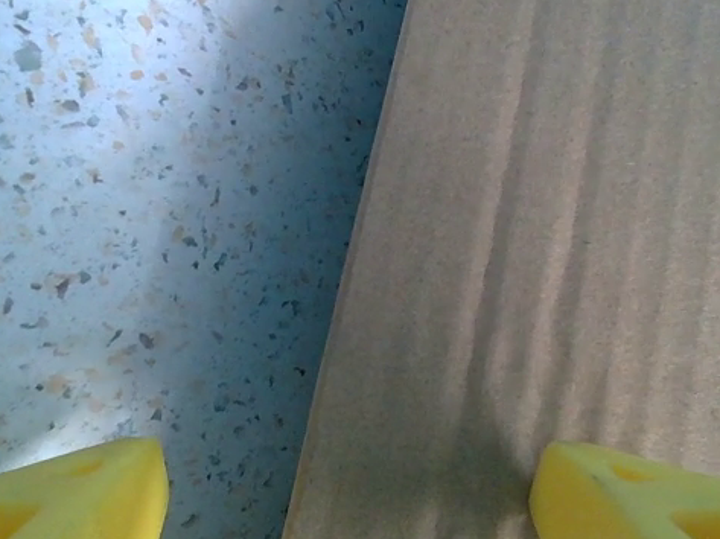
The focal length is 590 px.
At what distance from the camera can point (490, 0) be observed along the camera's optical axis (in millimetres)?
113

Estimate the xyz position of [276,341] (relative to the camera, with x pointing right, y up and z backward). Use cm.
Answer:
(-1.9, -1.6, -13.5)

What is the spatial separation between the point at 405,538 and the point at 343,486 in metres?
0.013

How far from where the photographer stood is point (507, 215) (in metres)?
0.106

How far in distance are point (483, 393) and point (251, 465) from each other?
0.190 ft

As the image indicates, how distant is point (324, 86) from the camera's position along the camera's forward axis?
0.468 ft

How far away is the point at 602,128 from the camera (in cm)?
11.2

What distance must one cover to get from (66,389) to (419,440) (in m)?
0.062

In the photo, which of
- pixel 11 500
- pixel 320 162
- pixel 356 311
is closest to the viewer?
pixel 11 500

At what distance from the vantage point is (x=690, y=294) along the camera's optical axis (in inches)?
4.42

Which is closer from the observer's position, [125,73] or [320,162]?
[125,73]

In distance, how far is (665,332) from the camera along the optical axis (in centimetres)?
11.0

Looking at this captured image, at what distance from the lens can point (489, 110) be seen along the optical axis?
109 mm

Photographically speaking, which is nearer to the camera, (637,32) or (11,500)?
(11,500)

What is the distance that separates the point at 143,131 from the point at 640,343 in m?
0.100

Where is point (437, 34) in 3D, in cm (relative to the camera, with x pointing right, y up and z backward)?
(1.5, 4.5, -11.1)

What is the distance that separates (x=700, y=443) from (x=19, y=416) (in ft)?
0.388

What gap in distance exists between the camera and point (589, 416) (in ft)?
0.342

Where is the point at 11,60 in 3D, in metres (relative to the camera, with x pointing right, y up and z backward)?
(-0.058, 0.035, -0.095)

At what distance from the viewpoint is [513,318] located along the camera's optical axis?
104 mm

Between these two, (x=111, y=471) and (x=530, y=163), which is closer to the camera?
(x=111, y=471)

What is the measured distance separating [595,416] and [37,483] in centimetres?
8.7

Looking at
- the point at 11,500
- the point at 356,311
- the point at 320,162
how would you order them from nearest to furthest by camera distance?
the point at 11,500 < the point at 356,311 < the point at 320,162
